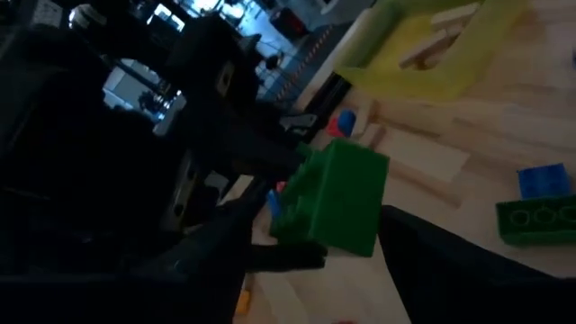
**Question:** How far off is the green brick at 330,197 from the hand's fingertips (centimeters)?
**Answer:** 2.5

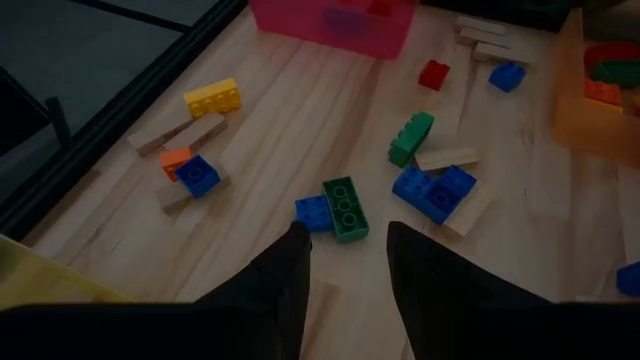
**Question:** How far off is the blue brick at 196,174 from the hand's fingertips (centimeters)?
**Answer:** 26.3

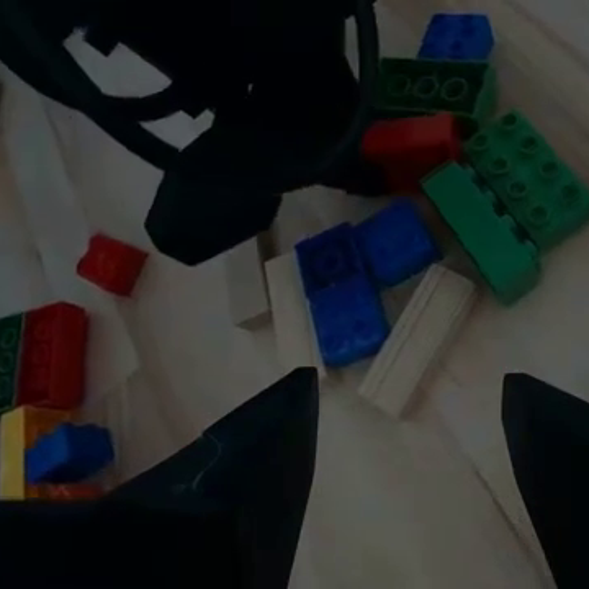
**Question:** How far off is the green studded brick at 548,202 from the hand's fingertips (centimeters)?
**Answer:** 15.7

